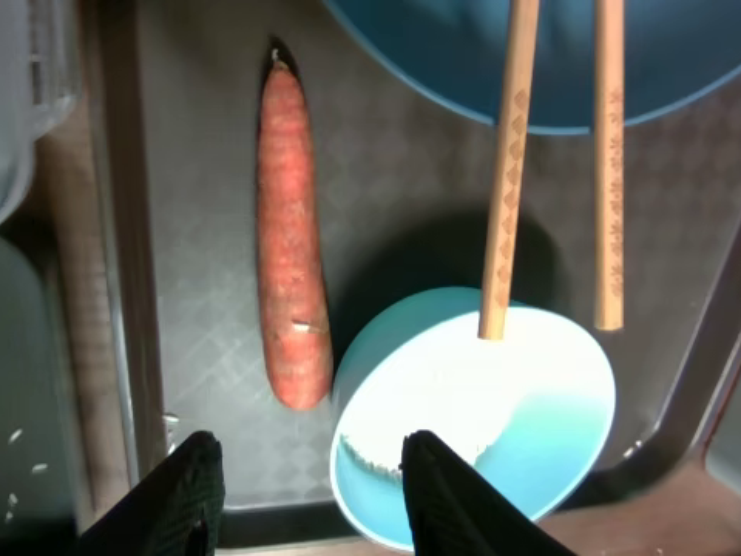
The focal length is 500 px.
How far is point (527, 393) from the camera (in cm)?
23.6
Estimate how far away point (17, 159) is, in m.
0.087
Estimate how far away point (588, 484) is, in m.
0.285
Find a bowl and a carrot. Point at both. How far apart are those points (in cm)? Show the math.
Bowl: at (548, 357), depth ≈ 21.6 cm
Carrot: at (289, 269), depth ≈ 18.1 cm
Offset across the image ≈ 11.7 cm
Depth offset = 21.6 - 18.1 = 3.5 cm
Straight-line distance = √(offset across the image² + depth offset²) = √(11.7² + 3.5²) = 12.2 cm
